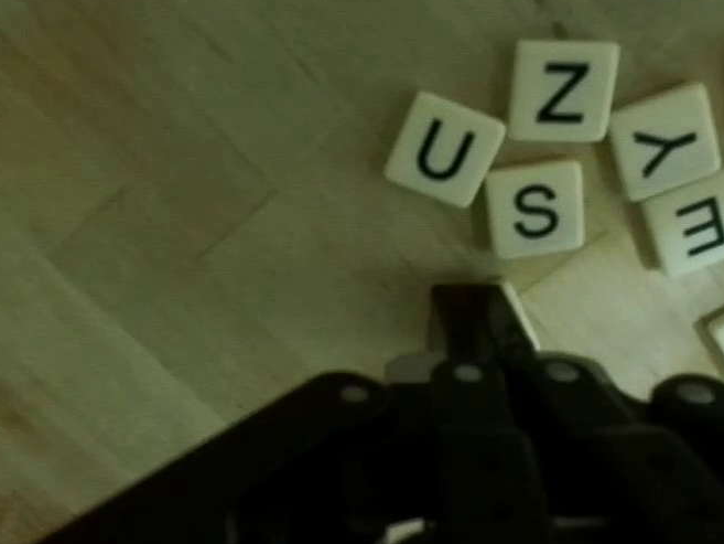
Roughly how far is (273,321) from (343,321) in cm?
1.5

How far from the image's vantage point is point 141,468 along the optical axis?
0.627 ft

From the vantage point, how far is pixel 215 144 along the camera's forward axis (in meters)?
0.16

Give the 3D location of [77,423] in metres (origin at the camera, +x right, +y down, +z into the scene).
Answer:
(-0.066, 0.035, 0.185)

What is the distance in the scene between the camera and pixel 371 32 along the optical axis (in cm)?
15.3

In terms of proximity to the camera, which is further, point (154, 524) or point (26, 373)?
point (26, 373)

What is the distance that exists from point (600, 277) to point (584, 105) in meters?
0.04

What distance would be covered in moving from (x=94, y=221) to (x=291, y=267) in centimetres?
4.2

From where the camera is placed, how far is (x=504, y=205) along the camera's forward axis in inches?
6.47

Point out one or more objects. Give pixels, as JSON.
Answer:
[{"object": "white tile", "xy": [517, 310]}]

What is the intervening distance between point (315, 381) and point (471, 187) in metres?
0.06

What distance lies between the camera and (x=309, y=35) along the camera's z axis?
0.15 metres

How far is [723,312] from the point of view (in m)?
0.18

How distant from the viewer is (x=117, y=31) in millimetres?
151

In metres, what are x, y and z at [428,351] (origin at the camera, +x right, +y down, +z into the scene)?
(0.012, 0.015, 0.154)

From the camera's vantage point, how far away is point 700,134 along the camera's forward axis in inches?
6.31

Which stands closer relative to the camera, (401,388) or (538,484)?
(538,484)

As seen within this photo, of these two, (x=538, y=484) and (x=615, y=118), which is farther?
(x=615, y=118)
